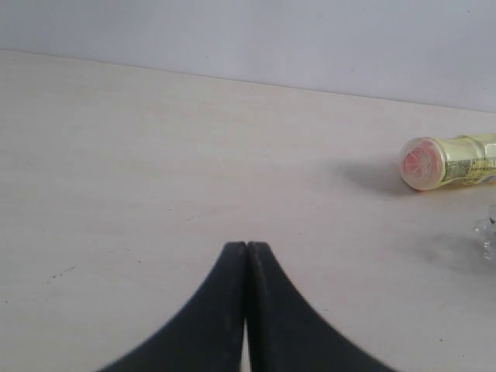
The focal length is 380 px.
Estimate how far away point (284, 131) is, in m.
0.542
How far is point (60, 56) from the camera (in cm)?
63.9
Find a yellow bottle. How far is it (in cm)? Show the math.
Position in the image: (449, 162)
Endpoints: (446, 139), (449, 184)
Size in the image = sqrt((449 - 446)^2 + (184 - 139)^2) = 45 px
Physical size: about 5.2 cm
Distance from the camera = focal length * physical size / size in the image = 380 * 5.2 / 45 = 43.9 cm
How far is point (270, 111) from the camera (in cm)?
58.7
